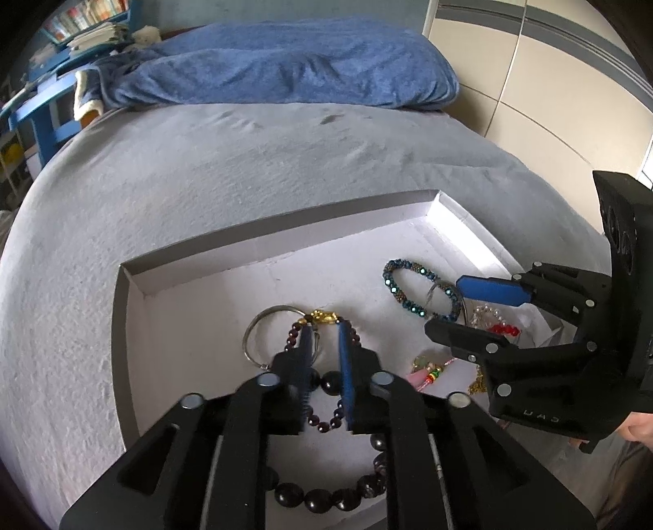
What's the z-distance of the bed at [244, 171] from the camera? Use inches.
11.0 inches
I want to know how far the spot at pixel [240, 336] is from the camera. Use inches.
5.7 inches
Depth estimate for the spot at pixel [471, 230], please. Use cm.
21.3 centimetres
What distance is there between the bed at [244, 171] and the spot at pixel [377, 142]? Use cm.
25.5 centimetres
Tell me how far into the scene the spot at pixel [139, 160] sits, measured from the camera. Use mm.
285 millimetres
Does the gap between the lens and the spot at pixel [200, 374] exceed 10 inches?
no
